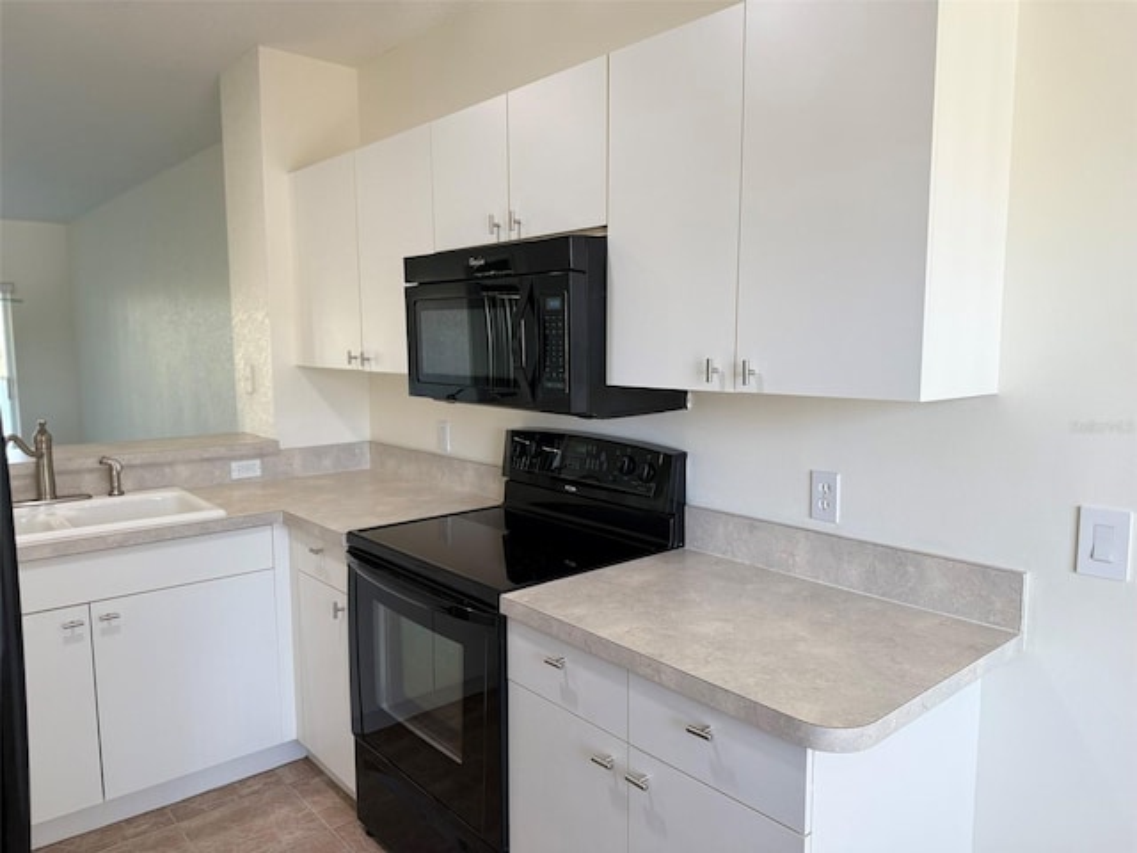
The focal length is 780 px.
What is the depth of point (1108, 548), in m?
1.317
